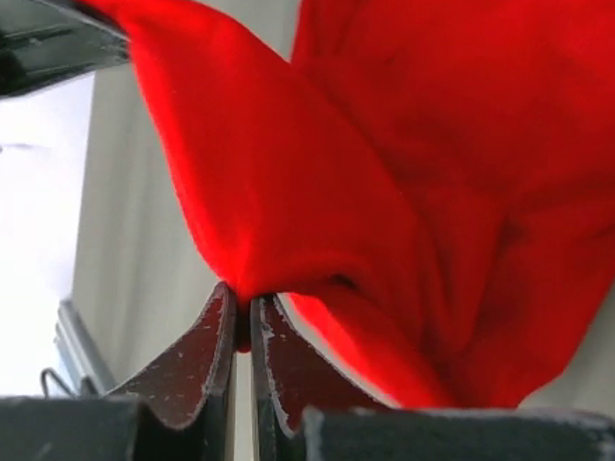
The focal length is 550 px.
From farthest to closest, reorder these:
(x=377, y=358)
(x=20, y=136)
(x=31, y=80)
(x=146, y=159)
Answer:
(x=20, y=136)
(x=146, y=159)
(x=31, y=80)
(x=377, y=358)

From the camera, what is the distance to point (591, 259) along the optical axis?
205 mm

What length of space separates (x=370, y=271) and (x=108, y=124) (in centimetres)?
61.7

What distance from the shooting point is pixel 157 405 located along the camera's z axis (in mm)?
70

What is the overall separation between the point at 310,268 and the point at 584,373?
129 millimetres

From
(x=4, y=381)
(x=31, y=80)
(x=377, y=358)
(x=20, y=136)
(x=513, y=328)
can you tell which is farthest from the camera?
(x=4, y=381)

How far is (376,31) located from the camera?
294 millimetres

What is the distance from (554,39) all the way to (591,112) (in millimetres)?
35

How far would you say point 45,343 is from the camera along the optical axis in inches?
36.32

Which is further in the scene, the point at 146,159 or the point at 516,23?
the point at 146,159

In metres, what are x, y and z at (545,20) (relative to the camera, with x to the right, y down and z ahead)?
(0.093, -0.083, 0.221)

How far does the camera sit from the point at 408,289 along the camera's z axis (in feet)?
0.680

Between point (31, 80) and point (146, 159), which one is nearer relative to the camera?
point (31, 80)

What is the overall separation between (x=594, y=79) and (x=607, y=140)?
0.076 ft

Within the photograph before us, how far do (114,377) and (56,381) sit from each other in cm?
26.5

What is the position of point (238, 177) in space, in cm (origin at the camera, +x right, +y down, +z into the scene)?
(-2.0, -1.6, 16.0)

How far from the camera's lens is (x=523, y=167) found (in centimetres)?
22.3

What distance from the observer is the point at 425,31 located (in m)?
0.268

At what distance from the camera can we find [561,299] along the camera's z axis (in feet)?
0.690

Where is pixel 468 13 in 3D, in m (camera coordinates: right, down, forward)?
(0.072, -0.098, 0.251)

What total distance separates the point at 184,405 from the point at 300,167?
112mm

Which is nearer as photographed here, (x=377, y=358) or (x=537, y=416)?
(x=537, y=416)

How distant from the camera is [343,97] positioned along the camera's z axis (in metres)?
0.297
